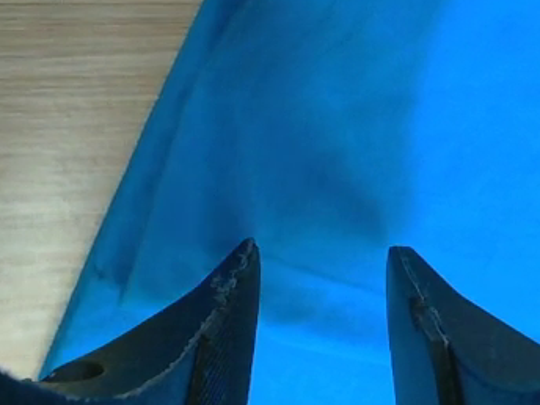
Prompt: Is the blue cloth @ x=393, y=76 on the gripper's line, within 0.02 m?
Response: Nope

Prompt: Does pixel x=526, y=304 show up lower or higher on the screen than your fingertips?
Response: Lower

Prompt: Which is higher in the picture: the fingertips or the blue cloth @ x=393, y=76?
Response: The blue cloth @ x=393, y=76

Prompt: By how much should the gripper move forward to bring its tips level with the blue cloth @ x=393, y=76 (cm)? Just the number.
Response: 2.7

